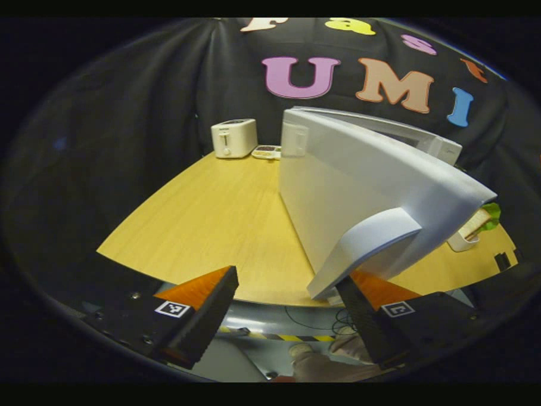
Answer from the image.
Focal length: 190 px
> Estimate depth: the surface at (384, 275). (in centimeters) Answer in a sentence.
Looking through the camera, the surface at (384, 275) is about 12 centimeters away.
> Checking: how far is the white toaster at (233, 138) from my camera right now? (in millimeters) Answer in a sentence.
The camera sees the white toaster at (233, 138) at a depth of 630 millimeters.
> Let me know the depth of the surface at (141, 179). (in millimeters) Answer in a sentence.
In camera coordinates, the surface at (141, 179) has a depth of 615 millimeters.
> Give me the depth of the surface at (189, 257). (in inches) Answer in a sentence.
The surface at (189, 257) appears at a camera distance of 11 inches.
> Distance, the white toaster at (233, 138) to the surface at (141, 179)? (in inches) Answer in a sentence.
Measured point to point, the white toaster at (233, 138) and the surface at (141, 179) are 16 inches apart.
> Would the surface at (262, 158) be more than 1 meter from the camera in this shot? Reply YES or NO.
NO
